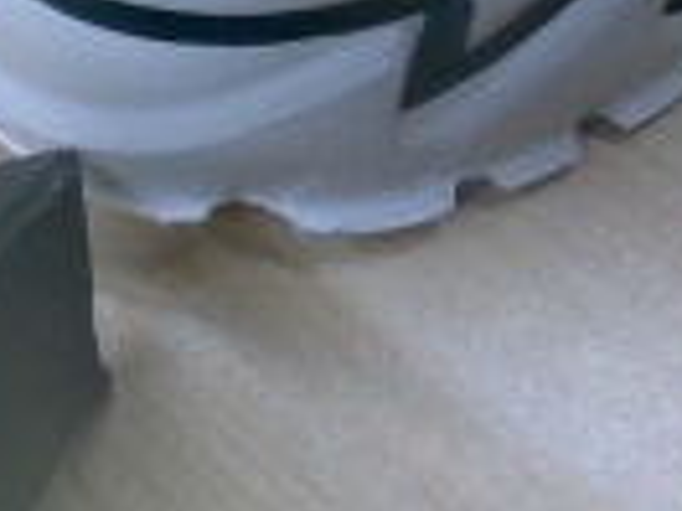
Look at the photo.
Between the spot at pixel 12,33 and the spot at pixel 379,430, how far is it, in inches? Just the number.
1.8
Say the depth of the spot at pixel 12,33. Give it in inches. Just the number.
3.7
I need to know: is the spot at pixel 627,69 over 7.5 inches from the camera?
No.
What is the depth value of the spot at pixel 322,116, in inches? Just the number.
3.6
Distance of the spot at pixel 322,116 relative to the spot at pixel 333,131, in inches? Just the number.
0.1
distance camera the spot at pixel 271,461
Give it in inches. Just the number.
4.0
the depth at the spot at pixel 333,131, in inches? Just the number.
3.7
